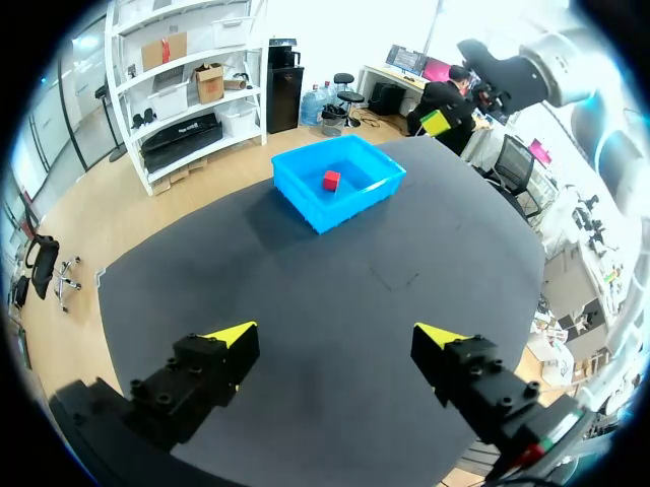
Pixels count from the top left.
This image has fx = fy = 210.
Nearer to camera: the bench seen at 304,273, or the spot at pixel 327,72?
Options: the spot at pixel 327,72 | the bench seen at 304,273
the bench seen at 304,273
For the spot at pixel 327,418 and the spot at pixel 395,99, which is farther from the camera?
Options: the spot at pixel 327,418 | the spot at pixel 395,99
the spot at pixel 395,99
what is distance of the spot at pixel 349,398 to the camera
Options: 4.4in | 9.2in
9.2in
From where this photo was taken, how far away is the spot at pixel 260,413?
Options: 11.6in | 8.0in
8.0in
What's the distance from my viewpoint to the spot at pixel 346,332?
Options: 3.1in | 11.3in | 5.9in | 1.6in
11.3in
How far does the spot at pixel 255,282 lie from the point of view of this shot?
Options: 22.1in | 6.5in | 12.0in
12.0in
